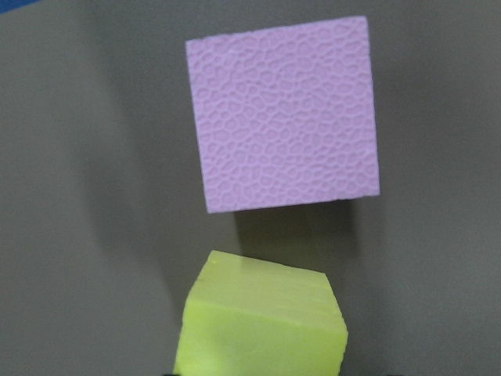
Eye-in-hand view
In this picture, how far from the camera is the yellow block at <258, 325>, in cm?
13.5 centimetres
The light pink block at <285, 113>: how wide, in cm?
6.1 centimetres
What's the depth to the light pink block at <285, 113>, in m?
0.124 metres
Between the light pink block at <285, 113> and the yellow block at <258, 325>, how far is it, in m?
0.078 metres
